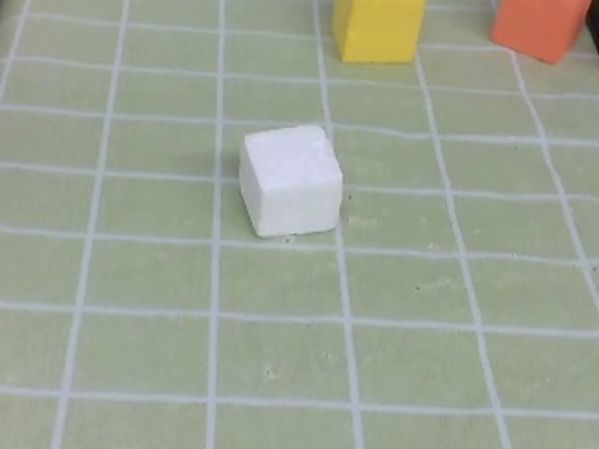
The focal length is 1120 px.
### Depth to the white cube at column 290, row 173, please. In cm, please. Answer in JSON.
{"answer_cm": 44.0}

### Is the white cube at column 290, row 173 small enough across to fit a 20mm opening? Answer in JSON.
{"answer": false}

